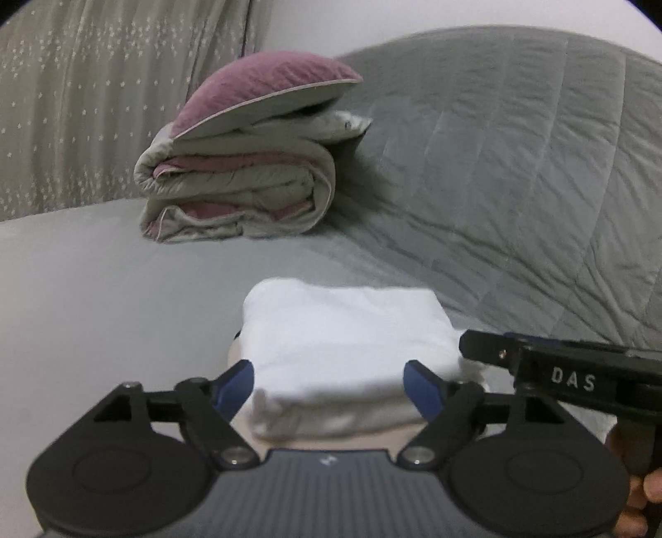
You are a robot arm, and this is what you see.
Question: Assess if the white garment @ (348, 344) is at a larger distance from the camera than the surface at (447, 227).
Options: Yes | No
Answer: No

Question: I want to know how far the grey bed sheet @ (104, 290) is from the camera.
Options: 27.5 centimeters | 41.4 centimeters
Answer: 41.4 centimeters

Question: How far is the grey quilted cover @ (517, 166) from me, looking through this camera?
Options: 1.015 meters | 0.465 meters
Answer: 0.465 meters

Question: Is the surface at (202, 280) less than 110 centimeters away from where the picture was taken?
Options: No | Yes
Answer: Yes

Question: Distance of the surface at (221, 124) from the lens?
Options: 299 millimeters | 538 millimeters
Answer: 538 millimeters

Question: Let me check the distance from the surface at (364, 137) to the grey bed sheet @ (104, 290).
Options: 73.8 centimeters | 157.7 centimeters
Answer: 73.8 centimeters

